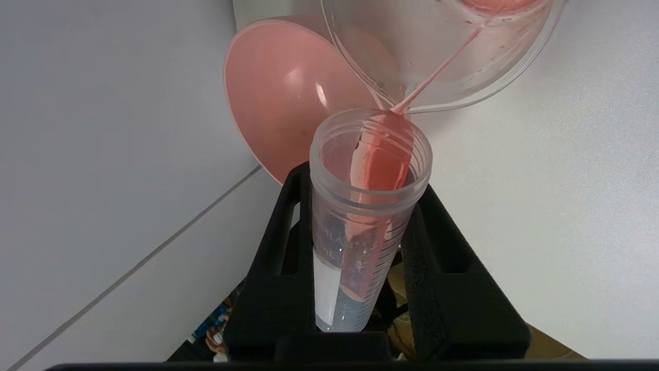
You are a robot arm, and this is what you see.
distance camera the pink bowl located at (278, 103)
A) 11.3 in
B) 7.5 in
A)
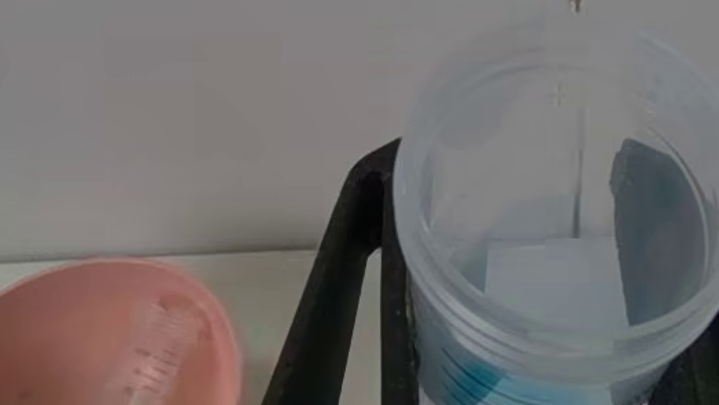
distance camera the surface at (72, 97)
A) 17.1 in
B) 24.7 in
A)
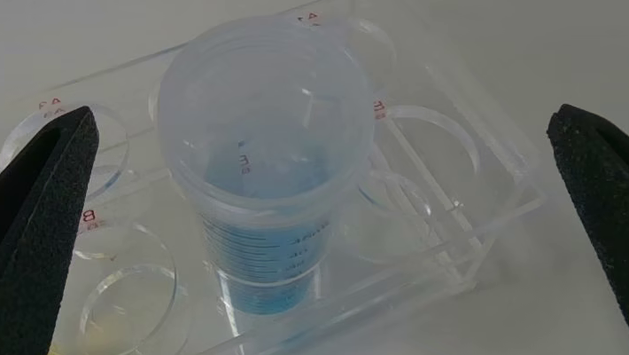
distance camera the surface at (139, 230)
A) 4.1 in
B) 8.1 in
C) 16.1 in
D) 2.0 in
B)
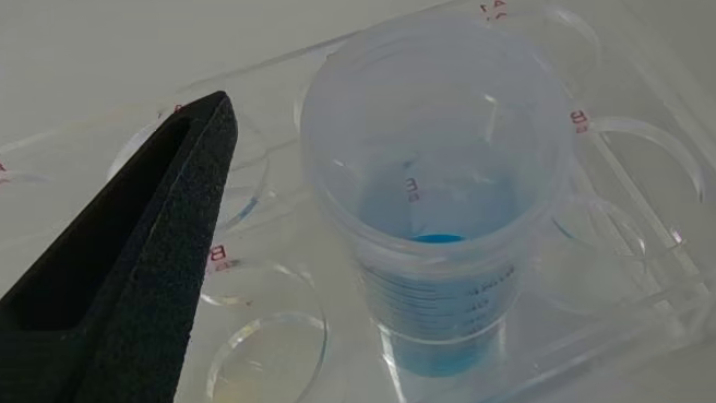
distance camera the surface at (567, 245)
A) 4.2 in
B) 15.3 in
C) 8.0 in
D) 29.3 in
C)
